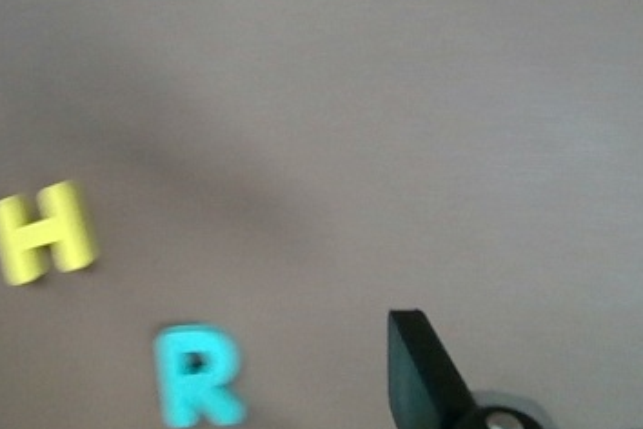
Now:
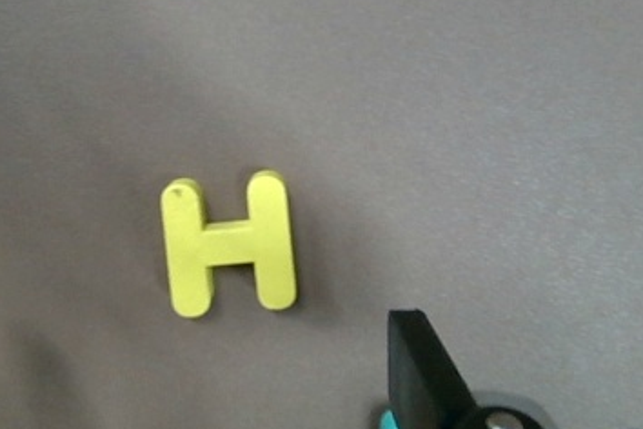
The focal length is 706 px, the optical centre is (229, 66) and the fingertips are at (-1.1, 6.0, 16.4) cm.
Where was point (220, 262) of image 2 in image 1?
[34, 246]
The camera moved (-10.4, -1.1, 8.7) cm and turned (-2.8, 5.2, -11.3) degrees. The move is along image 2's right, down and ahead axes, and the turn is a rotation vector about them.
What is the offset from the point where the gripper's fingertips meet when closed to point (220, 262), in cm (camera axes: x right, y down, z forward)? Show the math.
Match in image 1: (34, 246)
Lens distortion: small
Corrected for the turn = (34, 246) rotated by (2.8, -5.2, 11.3) degrees = (-63, 166)
Disparity in x = -63 - 220 = -283 px
Pixels from centre = -63 - 229 = -292 px
Depth = (focal length · move right - pixels from centre · move ahead) / disparity = (706 · (-10.4) - (-292) · 8.7) / (-283) = (-7342.4 - (-2540.4)) / (-283) = -4802 / (-283) = 17.0 cm
Right of the camera = (x - centre x) · depth / focal length = (220 - 229) · 17.0 / 706 = -0.2 cm
Down from the camera = (y - centre y) · depth / focal length = (262 - 66) · 17.0 / 706 = 4.7 cm
From the fingertips = (right, down, depth) - fingertips = (-0.2, 4.7, 17.0) - (-1.1, 6.0, 16.4) = (0.9, -1.3, 0.6) cm
Would closing now pinch that exact spot? maybe
